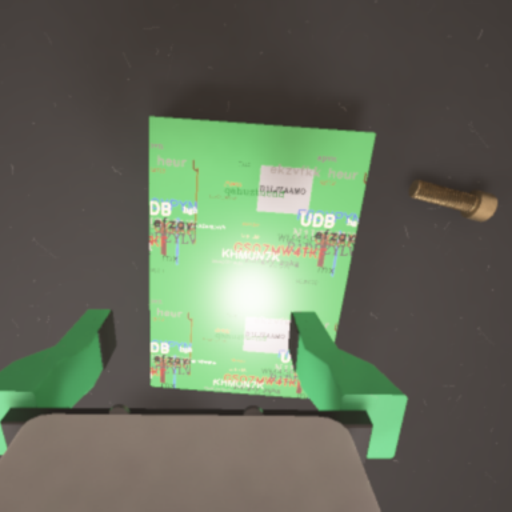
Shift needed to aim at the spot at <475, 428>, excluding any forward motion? right 22.2 centimeters, down 16.7 centimeters
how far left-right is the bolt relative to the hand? right 16.2 centimeters
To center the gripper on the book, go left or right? right
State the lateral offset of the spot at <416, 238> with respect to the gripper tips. right 14.3 centimeters
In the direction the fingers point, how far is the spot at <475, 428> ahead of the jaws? roughly 10.8 centimeters
